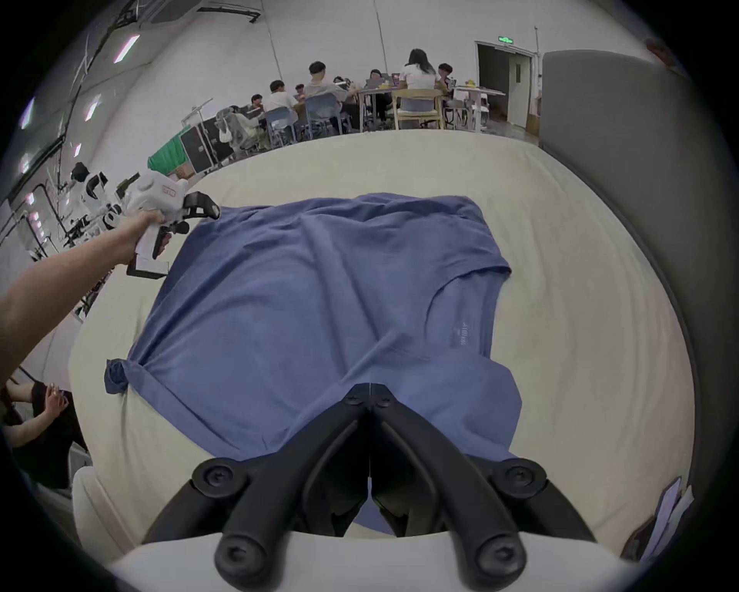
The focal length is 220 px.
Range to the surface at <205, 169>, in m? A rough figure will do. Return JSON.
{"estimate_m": 3.56}
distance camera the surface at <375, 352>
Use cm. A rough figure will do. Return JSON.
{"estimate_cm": 20}
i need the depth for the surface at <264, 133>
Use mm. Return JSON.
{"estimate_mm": 2736}
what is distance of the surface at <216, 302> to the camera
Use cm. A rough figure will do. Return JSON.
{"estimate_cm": 27}
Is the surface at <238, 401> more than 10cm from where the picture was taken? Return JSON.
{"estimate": true}
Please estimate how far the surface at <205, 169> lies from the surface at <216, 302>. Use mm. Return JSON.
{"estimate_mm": 5654}
